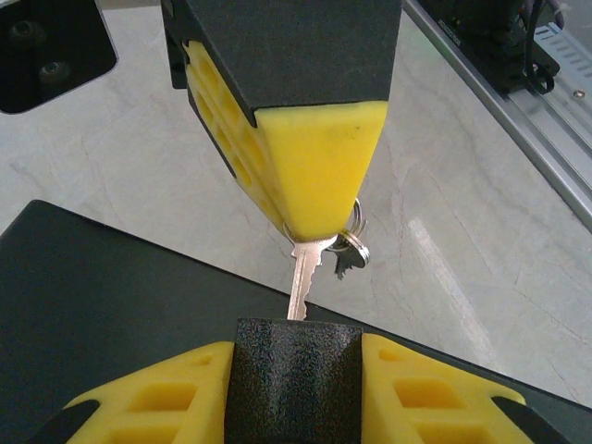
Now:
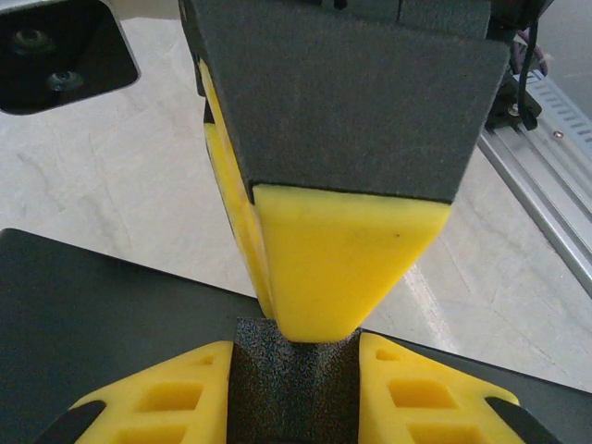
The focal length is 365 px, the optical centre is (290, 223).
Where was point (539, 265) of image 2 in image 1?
[564, 239]
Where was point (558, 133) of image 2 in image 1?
[578, 92]
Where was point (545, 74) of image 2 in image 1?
[561, 27]
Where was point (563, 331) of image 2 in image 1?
out of view
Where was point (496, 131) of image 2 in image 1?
[510, 96]
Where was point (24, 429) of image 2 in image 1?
moved
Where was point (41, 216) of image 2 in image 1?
hidden
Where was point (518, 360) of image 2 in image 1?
[547, 342]
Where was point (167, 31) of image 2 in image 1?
[154, 18]
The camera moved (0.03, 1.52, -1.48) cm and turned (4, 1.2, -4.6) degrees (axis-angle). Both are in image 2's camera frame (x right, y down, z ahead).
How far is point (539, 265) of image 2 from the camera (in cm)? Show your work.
Match in image 1: (564, 239)
Lens distortion: small
With the camera's turn undone = (564, 239) rotated by (-4, -1.2, 4.6) degrees = (551, 286)
Disparity in y = 286 - 265 = 21 px
Pixels from centre = 286 - 223 = 63 px
Depth = (focal length * move down - pixels from centre * move ahead) / disparity = (365 * 1.52 - 63 * (-1.48)) / 21 = (554.8 - (-93.24)) / 21 = 648.04 / 21 = 30.9 cm
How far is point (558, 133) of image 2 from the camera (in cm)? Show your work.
Match in image 1: (578, 92)
Lens distortion: small
With the camera's turn undone = (578, 92) rotated by (-4, -1.2, 4.6) degrees = (568, 144)
Disparity in y = 144 - 133 = 11 px
Pixels from centre = 144 - 223 = -79 px
Depth = (focal length * move down - pixels from centre * move ahead) / disparity = (365 * 1.52 - (-79) * (-1.48)) / 11 = (554.8 - 116.92) / 11 = 437.88 / 11 = 39.8 cm
